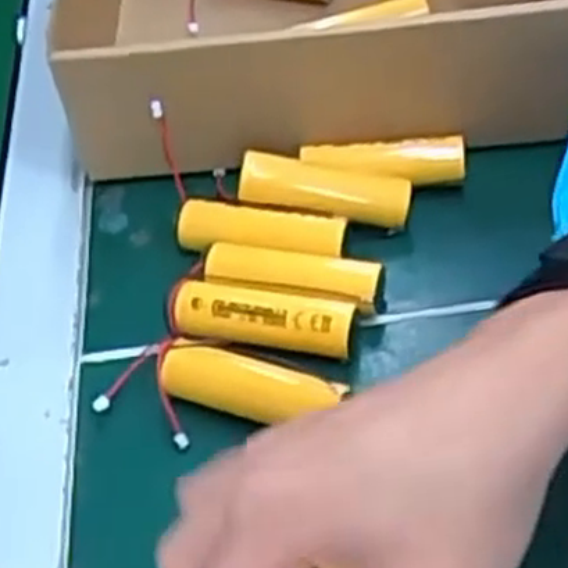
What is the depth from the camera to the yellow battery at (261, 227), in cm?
44.2
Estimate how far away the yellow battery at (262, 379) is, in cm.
39.6
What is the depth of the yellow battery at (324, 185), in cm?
44.3
